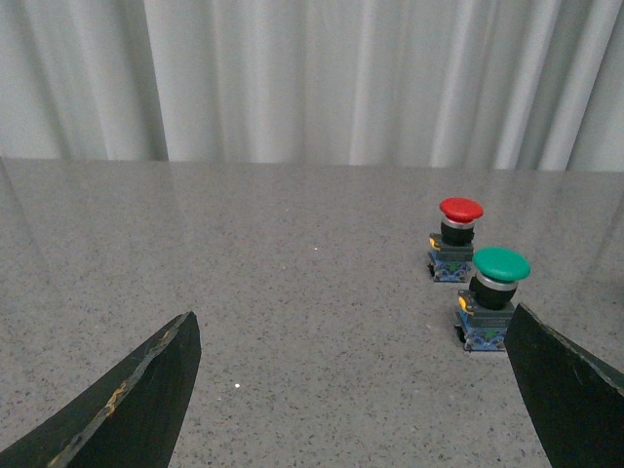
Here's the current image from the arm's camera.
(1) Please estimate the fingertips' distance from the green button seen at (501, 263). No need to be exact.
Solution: Approximately 20 centimeters
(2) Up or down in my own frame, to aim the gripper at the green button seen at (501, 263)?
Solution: Down
